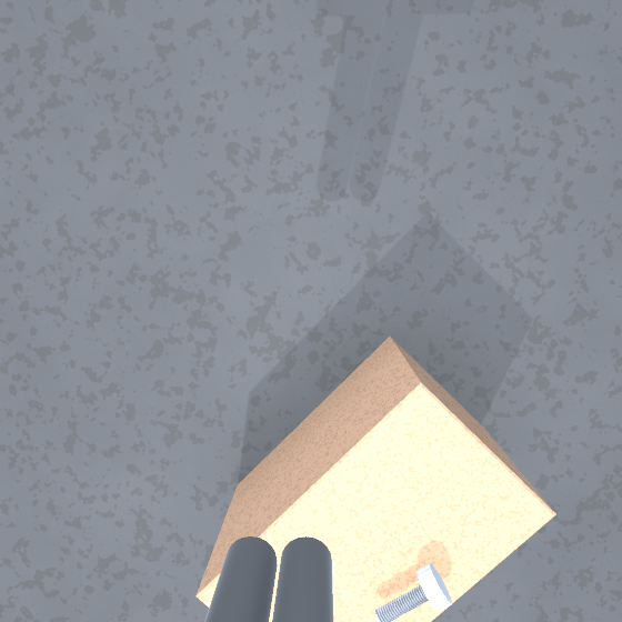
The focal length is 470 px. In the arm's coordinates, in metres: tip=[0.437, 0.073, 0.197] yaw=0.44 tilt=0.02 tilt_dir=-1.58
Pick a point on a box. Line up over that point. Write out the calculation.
Box: pixel (387, 492)
Spot straight below the gripper: (305, 389)
Error right in the picture ~ 0.029 m
Error up in the picture ~ -0.009 m
Picture right, in the arm's axes = (cos(yaw), sin(yaw)) = (cos(0.44), sin(0.44)) = (0.905, 0.426)
Picture up, in the arm's axes = (-sin(yaw), cos(yaw)) = (-0.426, 0.905)
Move = error right * picture right + error up * picture up = 0.029 * (0.905, 0.426) + (-0.009) * (-0.426, 0.905) = (0.030, 0.004) m
New position = tip + move = (0.437, 0.073) + (0.030, 0.004) = (0.467, 0.077) m
Distance to move = sqrt(0.030**2 + 0.004**2) = 0.030 m
Lined up to begin with (within 0.02 m)? 0.030 >= 0.02, so no
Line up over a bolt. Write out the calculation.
Bolt: pixel (418, 595)
Spot straight below the gripper: (305, 389)
Error right in the picture ~ 0.037 m
Error up in the picture ~ -0.038 m
Picture right, in the arm's axes = (cos(yaw), sin(yaw)) = (cos(0.44), sin(0.44)) = (0.905, 0.426)
Picture up, in the arm's axes = (-sin(yaw), cos(yaw)) = (-0.426, 0.905)
Move = error right * picture right + error up * picture up = 0.037 * (0.905, 0.426) + (-0.038) * (-0.426, 0.905) = (0.050, -0.019) m
New position = tip + move = (0.437, 0.073) + (0.050, -0.019) = (0.487, 0.054) m
Distance to move = sqrt(0.050**2 + (-0.019)**2) = 0.053 m
Lined up to begin with (within 0.02 m)? 0.053 >= 0.02, so no
